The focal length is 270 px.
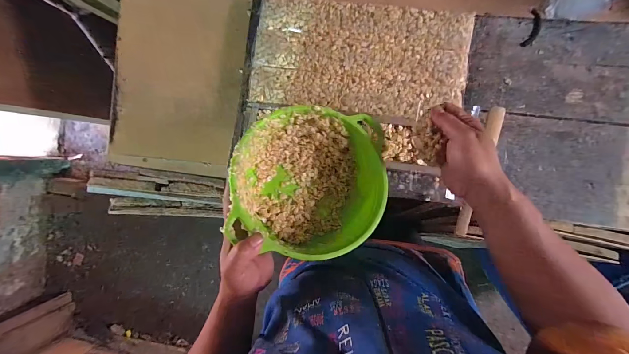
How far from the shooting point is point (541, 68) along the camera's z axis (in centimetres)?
47.9

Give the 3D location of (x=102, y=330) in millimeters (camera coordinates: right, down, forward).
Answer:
(-1164, 843, 1477)

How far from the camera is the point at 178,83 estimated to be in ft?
1.749

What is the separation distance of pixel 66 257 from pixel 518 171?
6.847 ft

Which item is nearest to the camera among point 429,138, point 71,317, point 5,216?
point 429,138

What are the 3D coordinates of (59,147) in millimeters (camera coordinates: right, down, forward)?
(-1525, -177, 1612)

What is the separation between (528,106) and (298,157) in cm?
42.1

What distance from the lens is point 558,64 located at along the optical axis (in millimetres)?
477

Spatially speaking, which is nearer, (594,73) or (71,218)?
(594,73)

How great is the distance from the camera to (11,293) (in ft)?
4.494

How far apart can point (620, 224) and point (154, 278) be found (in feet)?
5.961

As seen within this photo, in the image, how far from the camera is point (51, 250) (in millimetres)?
1577

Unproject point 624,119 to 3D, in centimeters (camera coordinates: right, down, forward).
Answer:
(53.1, -9.9, 46.1)

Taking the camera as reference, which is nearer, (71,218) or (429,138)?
(429,138)

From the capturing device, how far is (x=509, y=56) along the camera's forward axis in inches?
19.13

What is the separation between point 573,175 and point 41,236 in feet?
7.403

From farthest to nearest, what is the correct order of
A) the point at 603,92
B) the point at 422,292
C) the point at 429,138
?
the point at 603,92 → the point at 429,138 → the point at 422,292

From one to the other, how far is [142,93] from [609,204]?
34.68 inches

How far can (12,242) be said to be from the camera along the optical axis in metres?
1.350

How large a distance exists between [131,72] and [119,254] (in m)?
1.255

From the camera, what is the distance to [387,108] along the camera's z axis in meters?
0.467

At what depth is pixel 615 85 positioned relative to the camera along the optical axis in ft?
1.526

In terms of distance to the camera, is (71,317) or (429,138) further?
(71,317)
